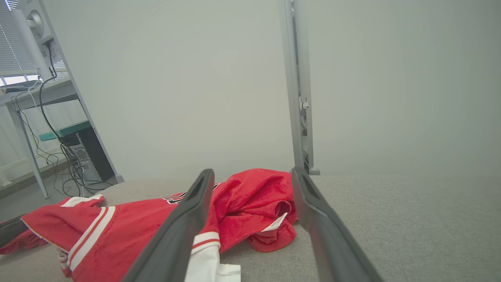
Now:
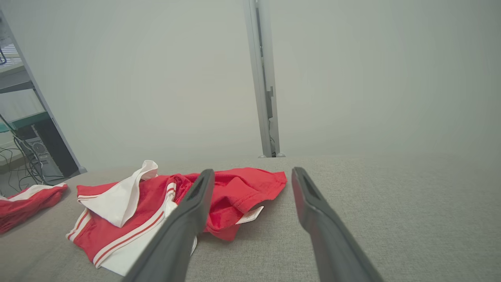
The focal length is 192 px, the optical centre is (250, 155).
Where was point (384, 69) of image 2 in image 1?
[437, 78]
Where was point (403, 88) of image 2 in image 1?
[461, 99]
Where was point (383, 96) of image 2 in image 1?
[436, 107]
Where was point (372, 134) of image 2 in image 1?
[422, 150]
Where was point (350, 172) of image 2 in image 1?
[408, 201]
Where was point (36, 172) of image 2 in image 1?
[78, 176]
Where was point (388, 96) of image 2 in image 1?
[443, 108]
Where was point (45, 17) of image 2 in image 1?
[90, 34]
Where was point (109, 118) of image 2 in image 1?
[145, 129]
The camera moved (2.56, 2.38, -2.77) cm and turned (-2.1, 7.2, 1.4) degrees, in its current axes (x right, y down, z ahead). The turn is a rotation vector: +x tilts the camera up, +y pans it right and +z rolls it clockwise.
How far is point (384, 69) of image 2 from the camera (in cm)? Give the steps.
In image 1: (437, 78)
Lens distortion: too large to triangulate
Estimated depth ≈ 56.9 cm
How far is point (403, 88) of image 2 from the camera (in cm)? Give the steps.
In image 1: (461, 99)
Lens distortion: too large to triangulate
Estimated depth ≈ 57.8 cm
